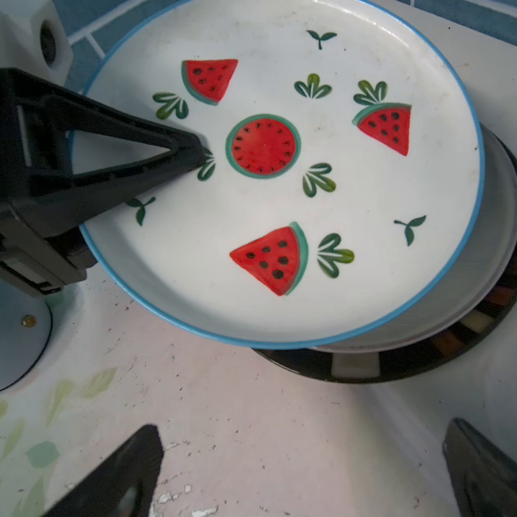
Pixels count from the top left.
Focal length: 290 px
1. The grey plate at pixel [499, 268] is the destination. Which way should the watermelon plate at pixel [325, 201] be pushed: left or right?
A. right B. left
A. right
2. In which vertical direction, as seen in the image, should the gripper move to get farther from the grey plate at pixel [499, 268]?
A. down B. up
A. down
